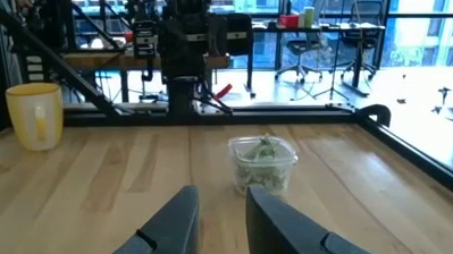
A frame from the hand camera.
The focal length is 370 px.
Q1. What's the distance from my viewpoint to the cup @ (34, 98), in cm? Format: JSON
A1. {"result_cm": 58.3}

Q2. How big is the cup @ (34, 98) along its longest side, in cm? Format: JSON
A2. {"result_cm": 12.1}

